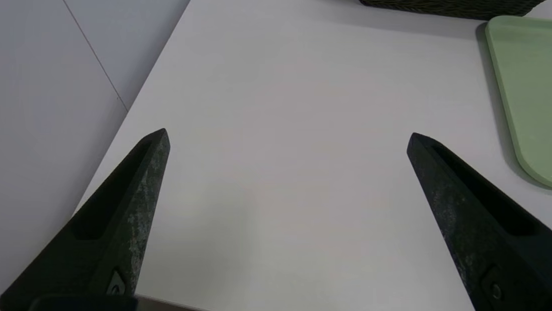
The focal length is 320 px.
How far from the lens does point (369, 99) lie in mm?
380

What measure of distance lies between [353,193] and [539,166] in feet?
0.639

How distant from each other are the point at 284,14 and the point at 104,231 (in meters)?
0.448

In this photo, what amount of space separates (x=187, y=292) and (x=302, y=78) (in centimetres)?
26.8

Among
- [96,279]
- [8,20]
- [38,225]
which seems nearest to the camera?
[96,279]

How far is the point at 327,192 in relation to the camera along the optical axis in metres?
0.317

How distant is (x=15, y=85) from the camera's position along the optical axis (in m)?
0.236

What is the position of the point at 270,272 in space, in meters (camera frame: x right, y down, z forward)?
(-0.005, 0.100, 0.278)

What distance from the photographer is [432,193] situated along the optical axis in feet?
0.363

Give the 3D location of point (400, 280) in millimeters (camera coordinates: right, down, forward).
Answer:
(105, 106, 277)

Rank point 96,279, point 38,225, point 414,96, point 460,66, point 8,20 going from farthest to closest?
point 460,66 → point 414,96 → point 38,225 → point 8,20 → point 96,279

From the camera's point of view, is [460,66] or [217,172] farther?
[460,66]

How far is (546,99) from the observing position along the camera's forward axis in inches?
15.01

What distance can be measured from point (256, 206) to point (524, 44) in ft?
1.366

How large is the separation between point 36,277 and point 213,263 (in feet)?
0.749

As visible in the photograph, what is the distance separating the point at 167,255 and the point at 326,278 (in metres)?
0.140

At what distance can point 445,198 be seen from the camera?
101 millimetres

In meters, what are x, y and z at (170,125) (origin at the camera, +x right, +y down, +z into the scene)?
(-0.118, -0.033, 0.356)

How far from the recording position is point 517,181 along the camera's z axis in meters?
0.327

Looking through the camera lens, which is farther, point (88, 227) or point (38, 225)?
point (38, 225)

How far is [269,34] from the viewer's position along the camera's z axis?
17.29 inches

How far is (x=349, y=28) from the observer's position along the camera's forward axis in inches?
17.61

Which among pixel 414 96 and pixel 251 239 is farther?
pixel 414 96
